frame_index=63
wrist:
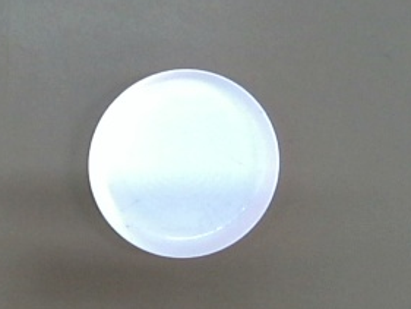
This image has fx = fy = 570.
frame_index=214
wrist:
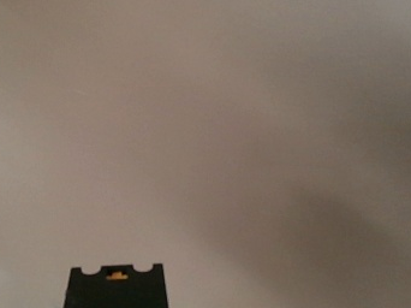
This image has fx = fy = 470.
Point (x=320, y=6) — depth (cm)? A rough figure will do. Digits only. 34
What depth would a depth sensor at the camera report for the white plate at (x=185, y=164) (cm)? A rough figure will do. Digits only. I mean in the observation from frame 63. 57
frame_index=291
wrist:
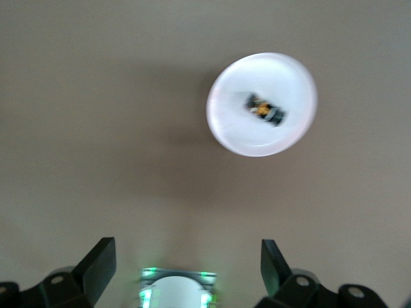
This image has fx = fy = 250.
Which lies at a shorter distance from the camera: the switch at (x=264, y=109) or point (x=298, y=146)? switch at (x=264, y=109)
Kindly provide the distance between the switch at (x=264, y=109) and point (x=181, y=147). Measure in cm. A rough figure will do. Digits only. 17
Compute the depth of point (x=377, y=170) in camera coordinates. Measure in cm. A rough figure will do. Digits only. 51
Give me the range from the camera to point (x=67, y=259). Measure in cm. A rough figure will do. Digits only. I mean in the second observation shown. 54
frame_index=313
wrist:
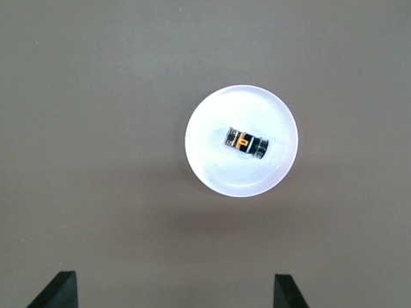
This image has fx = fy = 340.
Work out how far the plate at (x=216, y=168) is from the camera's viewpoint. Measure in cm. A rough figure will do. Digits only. 57
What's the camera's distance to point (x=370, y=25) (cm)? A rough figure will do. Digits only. 54
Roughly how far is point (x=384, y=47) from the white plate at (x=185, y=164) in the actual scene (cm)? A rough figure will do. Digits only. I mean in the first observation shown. 22
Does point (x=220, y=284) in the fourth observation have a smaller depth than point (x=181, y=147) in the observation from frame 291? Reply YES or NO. NO
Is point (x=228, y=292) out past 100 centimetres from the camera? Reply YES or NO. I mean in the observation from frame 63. NO
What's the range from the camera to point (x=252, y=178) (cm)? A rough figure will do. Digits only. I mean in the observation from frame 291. 52
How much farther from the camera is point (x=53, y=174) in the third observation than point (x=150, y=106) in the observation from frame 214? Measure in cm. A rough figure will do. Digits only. 8
